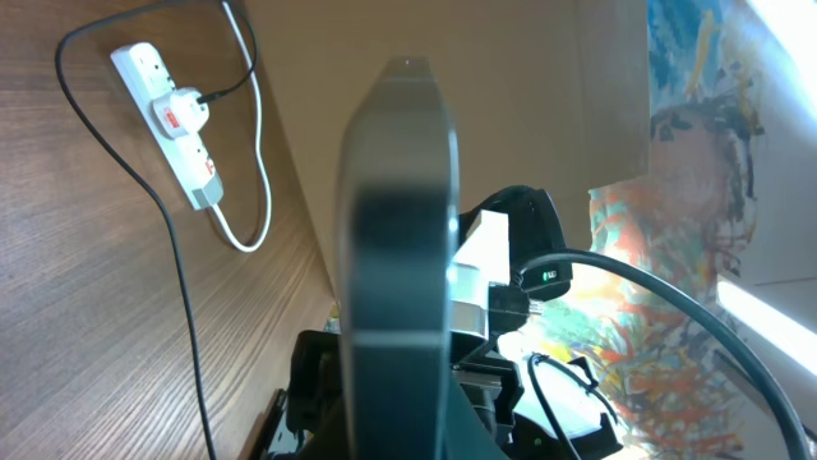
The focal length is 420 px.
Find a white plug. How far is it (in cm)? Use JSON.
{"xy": [183, 115], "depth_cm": 47.2}
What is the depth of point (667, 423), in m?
3.010
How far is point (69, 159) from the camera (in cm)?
37.7
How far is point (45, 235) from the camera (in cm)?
34.2
